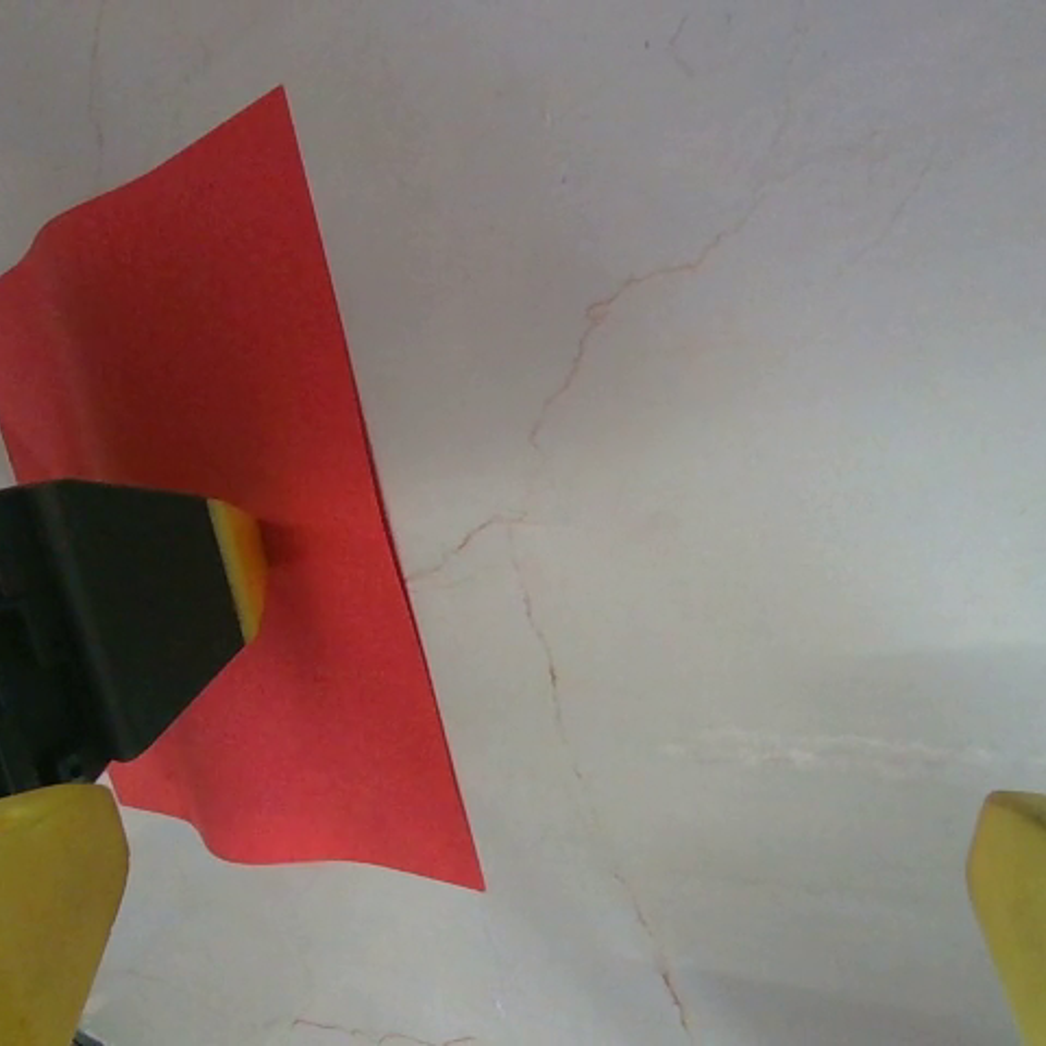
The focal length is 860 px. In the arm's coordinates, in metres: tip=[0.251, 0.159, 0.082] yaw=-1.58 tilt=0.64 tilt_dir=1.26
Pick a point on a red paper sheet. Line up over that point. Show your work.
Red paper sheet: pixel (160, 347)
Spot straight below the gripper: (780, 623)
Error right in the picture: about -0.181 m
Error up in the picture: about 0.037 m
Picture right, in the arm's axes = (cos(yaw), sin(yaw)) = (cos(-1.58), sin(-1.58)) = (-0.009, -1.000)
Picture up, in the arm's axes = (-sin(yaw), cos(yaw)) = (1.000, -0.009)
Move = error right * picture right + error up * picture up = -0.181 * (-0.009, -1.000) + 0.037 * (1.000, -0.009) = (0.039, 0.181) m
Goal = tip + move = (0.251, 0.159) + (0.039, 0.181) = (0.290, 0.340) m
Length of the move = sqrt(0.039^2 + 0.181^2) = 0.185 m
Lined up to begin with (within 0.02 m)? 0.185 >= 0.02, so no
